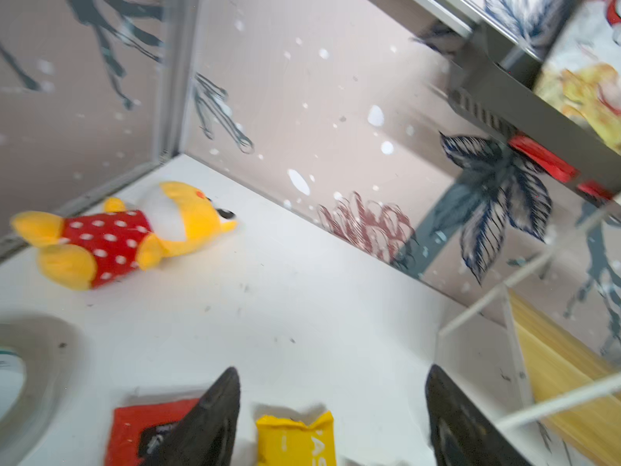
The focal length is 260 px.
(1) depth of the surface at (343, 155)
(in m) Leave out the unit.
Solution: 0.530
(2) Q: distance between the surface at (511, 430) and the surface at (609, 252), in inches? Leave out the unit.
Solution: 16.3
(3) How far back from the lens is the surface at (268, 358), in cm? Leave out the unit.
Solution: 34.7
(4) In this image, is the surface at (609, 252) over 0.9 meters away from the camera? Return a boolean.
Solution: false
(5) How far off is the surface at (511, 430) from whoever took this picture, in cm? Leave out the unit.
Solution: 42.7
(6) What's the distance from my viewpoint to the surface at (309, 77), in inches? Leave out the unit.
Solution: 18.4
